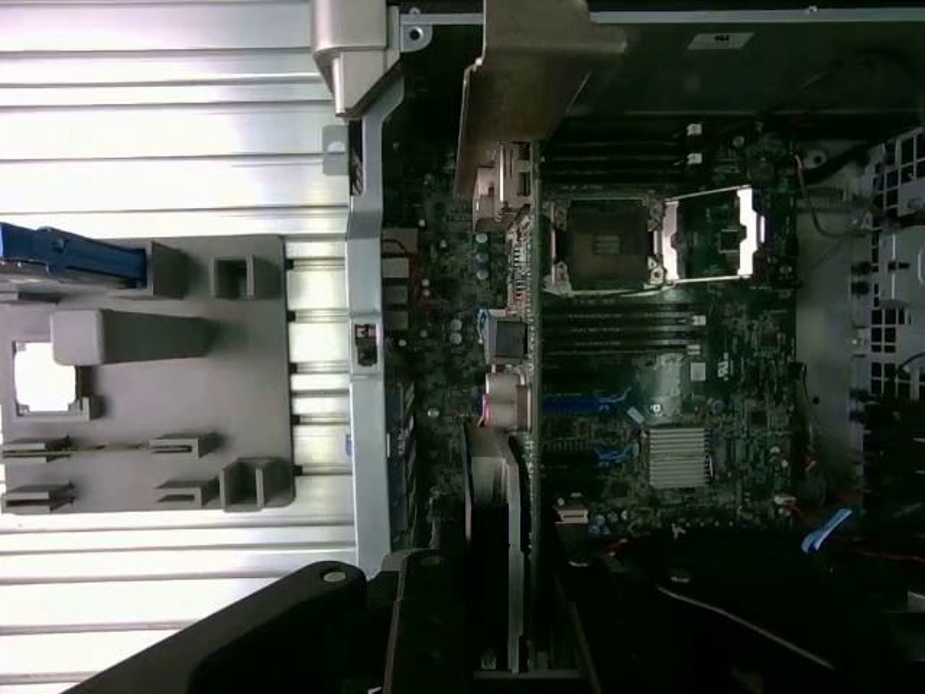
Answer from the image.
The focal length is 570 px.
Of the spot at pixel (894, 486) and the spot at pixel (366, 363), the spot at pixel (366, 363) is higher.
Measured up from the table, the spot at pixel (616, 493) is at 15 millimeters.
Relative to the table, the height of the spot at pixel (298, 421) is 0 millimeters.
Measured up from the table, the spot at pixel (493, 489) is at 307 millimeters.
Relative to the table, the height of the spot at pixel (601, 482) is 15 millimeters.
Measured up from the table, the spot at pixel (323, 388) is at 0 millimeters.
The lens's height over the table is 435 millimeters.
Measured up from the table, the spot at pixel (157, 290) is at 40 millimeters.
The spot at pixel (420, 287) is 20 millimeters above the table.
